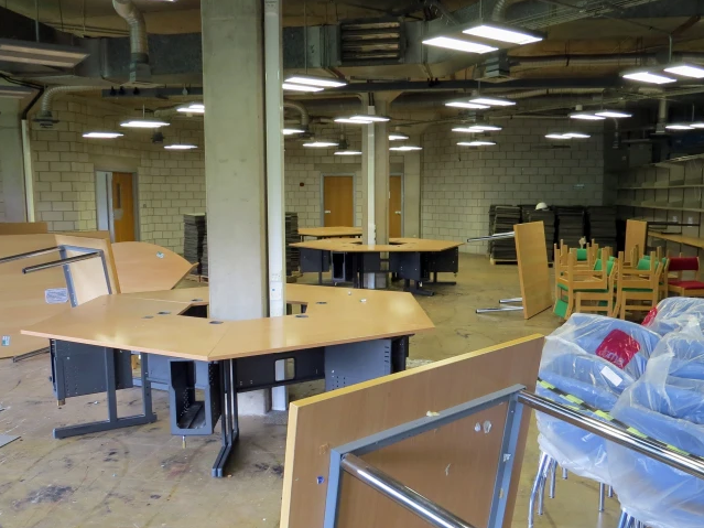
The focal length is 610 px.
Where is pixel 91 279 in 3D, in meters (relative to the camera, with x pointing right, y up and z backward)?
(-2.29, -0.14, -5.40)

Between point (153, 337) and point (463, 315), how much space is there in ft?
16.0

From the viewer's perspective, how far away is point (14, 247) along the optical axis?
568 cm

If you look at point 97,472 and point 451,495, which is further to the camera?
point 97,472

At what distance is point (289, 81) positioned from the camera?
185 inches

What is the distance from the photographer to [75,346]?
3.92m

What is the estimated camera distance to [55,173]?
10692mm

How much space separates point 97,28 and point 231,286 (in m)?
5.11

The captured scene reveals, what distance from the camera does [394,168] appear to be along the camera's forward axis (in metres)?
15.0

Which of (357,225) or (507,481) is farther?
(357,225)

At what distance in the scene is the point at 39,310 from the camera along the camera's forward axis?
600 cm

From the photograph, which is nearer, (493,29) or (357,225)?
(493,29)

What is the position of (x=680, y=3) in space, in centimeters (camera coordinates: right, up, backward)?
(278, 220, -510)

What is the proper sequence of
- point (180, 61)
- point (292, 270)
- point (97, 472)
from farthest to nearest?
point (292, 270) → point (180, 61) → point (97, 472)

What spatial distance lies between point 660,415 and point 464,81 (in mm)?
6870

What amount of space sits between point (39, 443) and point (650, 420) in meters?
3.61

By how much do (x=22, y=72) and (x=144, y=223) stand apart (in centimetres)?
662

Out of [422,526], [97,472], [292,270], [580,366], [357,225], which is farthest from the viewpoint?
[357,225]

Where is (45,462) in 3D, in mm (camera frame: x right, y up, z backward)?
(-1827, -1183, -3650)

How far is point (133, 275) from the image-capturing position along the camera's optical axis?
665 centimetres

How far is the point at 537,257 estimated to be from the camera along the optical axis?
7671mm

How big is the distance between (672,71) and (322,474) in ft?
16.7

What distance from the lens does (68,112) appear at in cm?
1089
